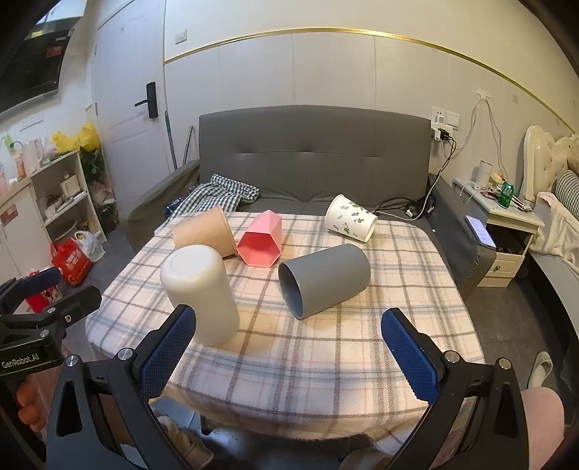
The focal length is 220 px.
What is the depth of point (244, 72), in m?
0.87
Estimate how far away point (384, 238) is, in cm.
40.1
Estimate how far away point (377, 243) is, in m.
0.39
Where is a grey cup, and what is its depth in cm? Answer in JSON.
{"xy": [316, 281], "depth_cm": 23.4}
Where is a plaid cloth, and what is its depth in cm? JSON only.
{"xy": [322, 376], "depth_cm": 19.8}
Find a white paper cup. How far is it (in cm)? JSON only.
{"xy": [348, 219], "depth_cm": 37.6}
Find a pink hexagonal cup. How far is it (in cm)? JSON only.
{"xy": [260, 243], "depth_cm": 34.3}
